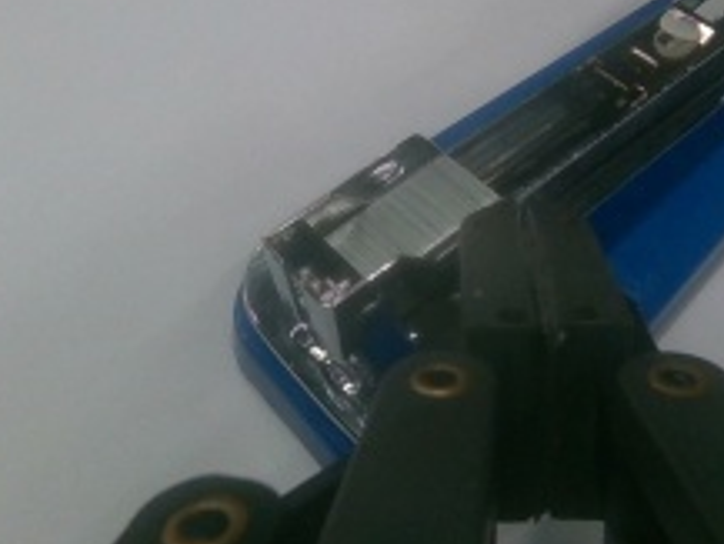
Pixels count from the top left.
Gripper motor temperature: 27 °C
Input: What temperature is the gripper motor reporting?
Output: 27 °C
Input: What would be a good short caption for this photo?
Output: Robot gripper over an open blue stapler
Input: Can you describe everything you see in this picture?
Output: An opened stapler with a blue body and shiny metal parts lies on a plain, pale surface. Black gripper fingers with brass-coloured rings at their joints reach in from the bottom of the view. The image is a little blurry and dimly lit.
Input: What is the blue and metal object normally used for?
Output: It looks like a stapler, which is used to fasten sheets of paper together with staples.
Input: Compute the norm of the vector from the staple strip at column 408, row 221 to the spot at pixel column 552, row 498. Give it in inches.
Output: Approximately 1.4 inches.
Input: how far away is the staple strip at column 408, row 221 from the camera in this shot
Give it in inches.
Output: Approximately 3.5 inches.
